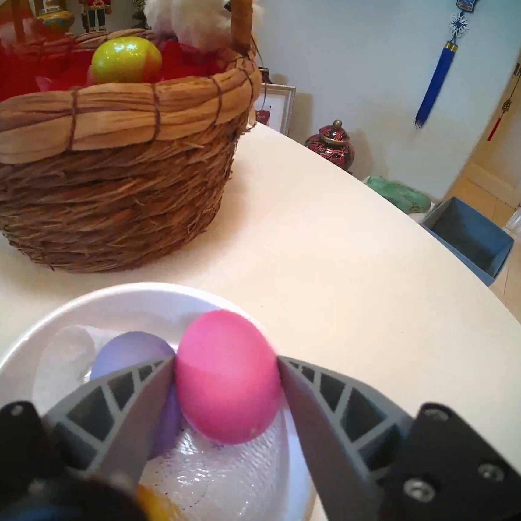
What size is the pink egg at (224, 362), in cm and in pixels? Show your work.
True span: about 5.3 cm
Edge pixels: (215, 310), (238, 443)
Span in the image = sqrt((238 - 215)^2 + (443 - 310)^2) = 135 px
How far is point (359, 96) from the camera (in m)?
1.141
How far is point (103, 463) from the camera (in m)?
0.062
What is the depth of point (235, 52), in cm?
19.9
